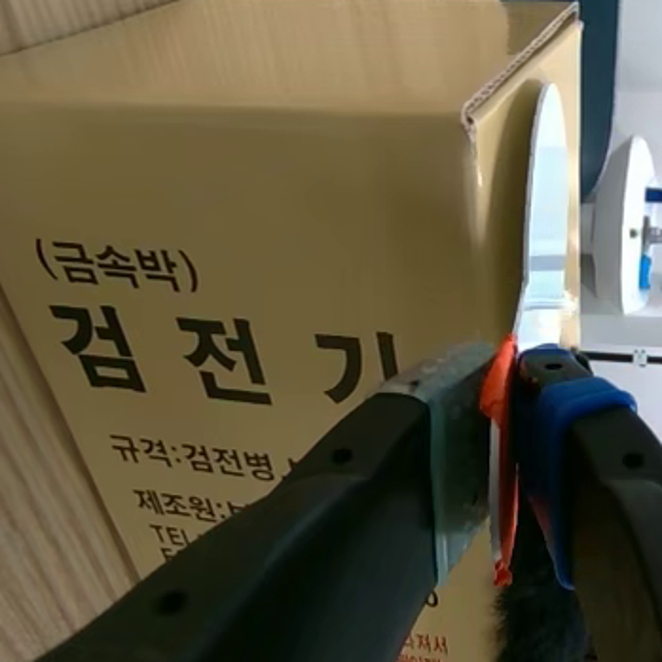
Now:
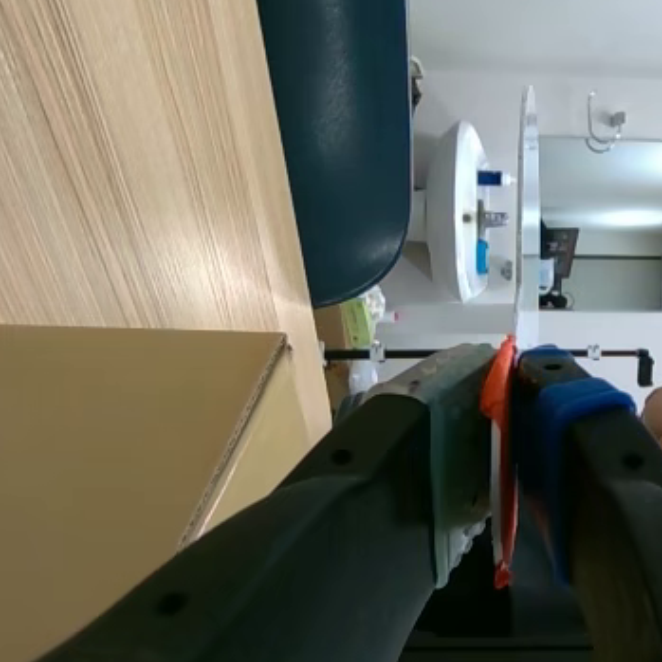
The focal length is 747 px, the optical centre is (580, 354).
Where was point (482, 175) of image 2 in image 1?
[650, 192]
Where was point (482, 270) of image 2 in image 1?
[645, 285]
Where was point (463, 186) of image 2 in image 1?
[632, 200]
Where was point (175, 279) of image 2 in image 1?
hidden
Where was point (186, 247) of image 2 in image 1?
hidden
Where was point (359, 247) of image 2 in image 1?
hidden
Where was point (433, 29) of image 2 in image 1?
hidden
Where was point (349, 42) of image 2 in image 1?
out of view
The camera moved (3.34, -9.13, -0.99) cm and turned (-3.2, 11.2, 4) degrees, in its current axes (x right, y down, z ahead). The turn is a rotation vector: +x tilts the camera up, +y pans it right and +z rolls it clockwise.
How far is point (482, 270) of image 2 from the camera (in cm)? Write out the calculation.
In image 1: (645, 285)
Lens distortion: small
Corrected for the turn = (645, 285) rotated by (3.2, -11.2, -4) degrees = (492, 243)
Parallax in y = 243 − 270 = -27 px
Pixels from centre = 243 − 354 = -111 px
Depth = (focal length × move down − pixels from centre × move ahead) / parallax = (747 × (-9.13) − (-111) × (-0.99)) / (-27) = (-6820.11 − 109.89) / (-27) = -6930 / (-27) = 256.7 cm
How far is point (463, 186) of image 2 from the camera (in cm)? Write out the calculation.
In image 1: (632, 200)
Lens distortion: small
Corrected for the turn = (632, 200) rotated by (3.2, -11.2, -4) degrees = (473, 156)
Parallax in y = 156 − 186 = -30 px
Pixels from centre = 156 − 354 = -198 px
Depth = (focal length × move down − pixels from centre × move ahead) / parallax = (747 × (-9.13) − (-198) × (-0.99)) / (-30) = (-6820.11 − 196.02) / (-30) = -7016.13 / (-30) = 233.9 cm
